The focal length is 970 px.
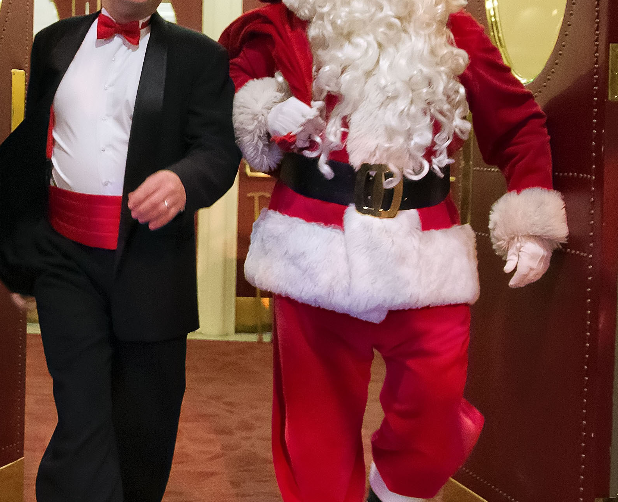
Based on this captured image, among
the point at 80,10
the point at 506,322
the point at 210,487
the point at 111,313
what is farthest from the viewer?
the point at 80,10

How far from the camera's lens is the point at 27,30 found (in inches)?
112

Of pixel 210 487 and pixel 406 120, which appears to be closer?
pixel 406 120

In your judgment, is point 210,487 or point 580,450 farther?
point 210,487

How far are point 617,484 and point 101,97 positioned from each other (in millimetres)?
1458

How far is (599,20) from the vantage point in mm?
2170

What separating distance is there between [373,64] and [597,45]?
1.61 feet

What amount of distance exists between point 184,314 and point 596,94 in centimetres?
103

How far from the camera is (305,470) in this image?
7.42 ft

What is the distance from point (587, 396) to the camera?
222cm

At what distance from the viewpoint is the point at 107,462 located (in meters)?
2.02

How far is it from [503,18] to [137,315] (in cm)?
133

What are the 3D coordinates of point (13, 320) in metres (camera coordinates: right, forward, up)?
(-0.86, 2.77, -0.20)

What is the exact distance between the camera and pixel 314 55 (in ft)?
7.34

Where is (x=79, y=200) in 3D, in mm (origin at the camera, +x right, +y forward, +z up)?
(-509, 2133, 112)

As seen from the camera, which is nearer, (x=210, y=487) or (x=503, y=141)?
(x=503, y=141)

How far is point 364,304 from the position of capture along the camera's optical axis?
2078 millimetres

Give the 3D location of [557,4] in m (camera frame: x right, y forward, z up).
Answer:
(0.61, 2.44, 0.61)

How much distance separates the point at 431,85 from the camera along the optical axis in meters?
2.16

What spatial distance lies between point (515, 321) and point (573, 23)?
0.75 m

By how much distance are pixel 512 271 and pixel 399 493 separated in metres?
0.65

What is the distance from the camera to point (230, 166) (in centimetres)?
215

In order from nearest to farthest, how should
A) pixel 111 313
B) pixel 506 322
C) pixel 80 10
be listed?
pixel 111 313 → pixel 506 322 → pixel 80 10
